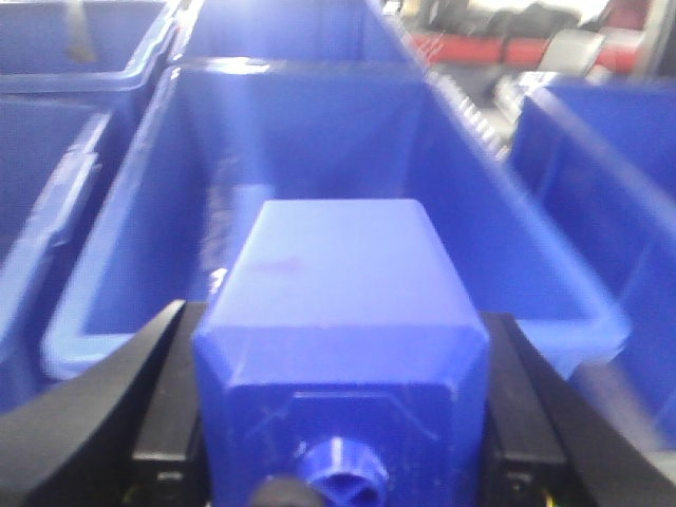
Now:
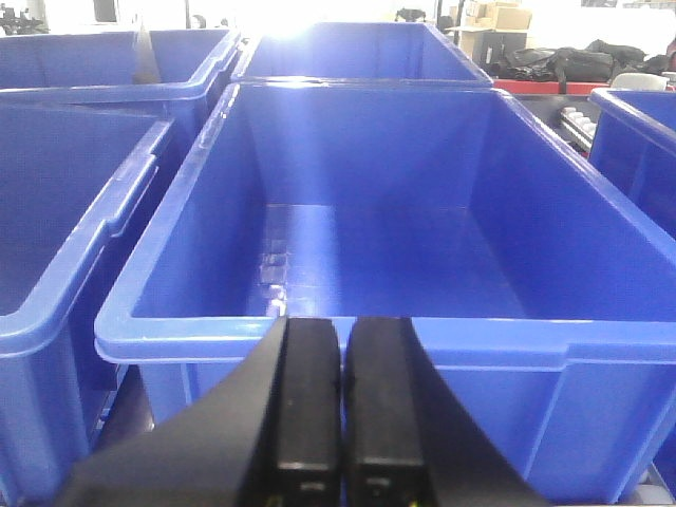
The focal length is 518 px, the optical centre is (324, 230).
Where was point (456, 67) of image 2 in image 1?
[393, 46]
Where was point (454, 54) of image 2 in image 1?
[391, 35]
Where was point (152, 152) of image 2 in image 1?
[92, 151]
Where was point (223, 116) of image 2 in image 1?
[162, 107]
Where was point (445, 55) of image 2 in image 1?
[383, 34]
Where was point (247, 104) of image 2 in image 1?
[187, 90]
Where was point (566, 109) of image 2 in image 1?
[499, 83]
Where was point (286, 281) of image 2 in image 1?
[226, 268]
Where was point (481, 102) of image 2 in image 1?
[412, 92]
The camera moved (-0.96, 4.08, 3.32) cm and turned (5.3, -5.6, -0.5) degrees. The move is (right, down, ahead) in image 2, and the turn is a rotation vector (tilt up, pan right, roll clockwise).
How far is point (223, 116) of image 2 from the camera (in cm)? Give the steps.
Match in image 1: (162, 107)
Lens distortion: small
Corrected for the turn = (162, 107) rotated by (-5.3, 5.6, 0.5) degrees = (219, 158)
Disparity in y = 158 - 116 = 42 px
Pixels from centre = 158 - 230 = -72 px
Depth = (focal length × move down - pixels from centre × move ahead) / disparity = (518 × 4.08 - (-72) × 3.32) / 42 = (2113.44 - (-239.04)) / 42 = 2352.48 / 42 = 56.0 cm
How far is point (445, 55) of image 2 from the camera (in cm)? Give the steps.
Match in image 1: (383, 34)
Lens distortion: small
Corrected for the turn = (383, 34) rotated by (-5.3, 5.6, 0.5) degrees = (434, 85)
Disparity in y = 85 - 55 = 30 px
Pixels from centre = 85 - 230 = -145 px
Depth = (focal length × move down - pixels from centre × move ahead) / disparity = (518 × 4.08 - (-145) × 3.32) / 30 = (2113.44 - (-481.4)) / 30 = 2594.84 / 30 = 86.5 cm
